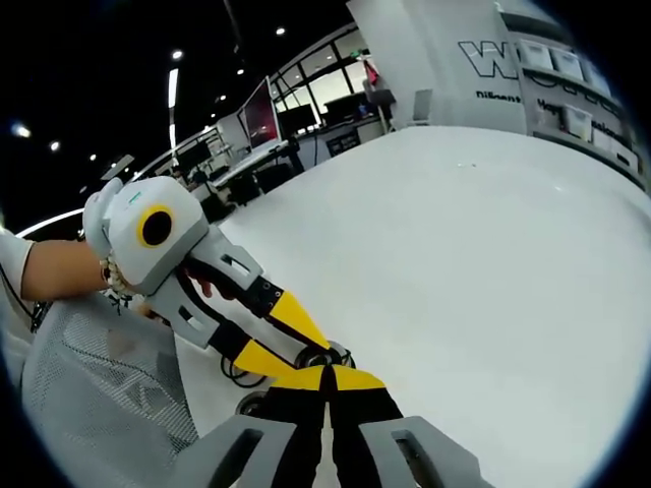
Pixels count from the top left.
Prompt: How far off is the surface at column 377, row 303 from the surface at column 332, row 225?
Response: around 164 mm

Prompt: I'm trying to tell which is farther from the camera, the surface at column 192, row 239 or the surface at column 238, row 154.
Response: the surface at column 238, row 154

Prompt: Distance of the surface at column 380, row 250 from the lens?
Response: around 236 mm

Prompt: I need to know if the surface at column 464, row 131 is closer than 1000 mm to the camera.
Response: yes

